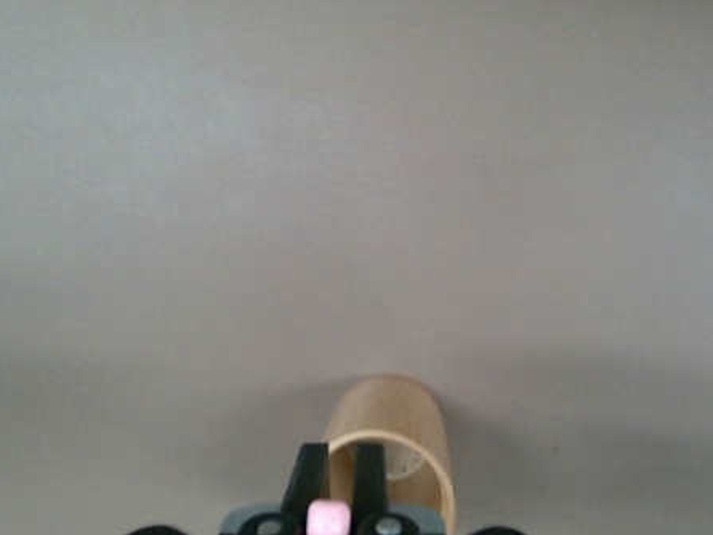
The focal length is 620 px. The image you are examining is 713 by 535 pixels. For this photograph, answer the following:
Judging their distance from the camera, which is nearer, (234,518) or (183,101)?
(234,518)

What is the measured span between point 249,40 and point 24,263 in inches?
9.11

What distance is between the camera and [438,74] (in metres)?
0.426

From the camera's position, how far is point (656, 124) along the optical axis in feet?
1.362

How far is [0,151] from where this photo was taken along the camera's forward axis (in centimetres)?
46.0

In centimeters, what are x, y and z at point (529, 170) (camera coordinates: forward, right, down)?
(42.6, 12.1, -6.8)

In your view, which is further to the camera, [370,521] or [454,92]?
[454,92]

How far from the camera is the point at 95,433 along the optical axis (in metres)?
0.471

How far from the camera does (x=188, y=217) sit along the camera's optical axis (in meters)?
0.451

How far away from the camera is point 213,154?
0.445m

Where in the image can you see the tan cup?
(391,455)

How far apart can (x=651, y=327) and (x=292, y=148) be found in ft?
0.929

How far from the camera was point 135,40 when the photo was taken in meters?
0.444

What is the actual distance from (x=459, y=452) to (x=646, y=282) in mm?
180

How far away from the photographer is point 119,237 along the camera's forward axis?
17.99 inches

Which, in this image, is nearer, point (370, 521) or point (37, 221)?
point (370, 521)

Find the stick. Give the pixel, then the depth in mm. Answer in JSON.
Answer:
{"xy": [327, 522], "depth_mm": 128}

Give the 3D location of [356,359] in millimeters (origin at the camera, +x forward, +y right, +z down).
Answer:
(448, 0, 66)

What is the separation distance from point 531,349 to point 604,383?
0.058 metres
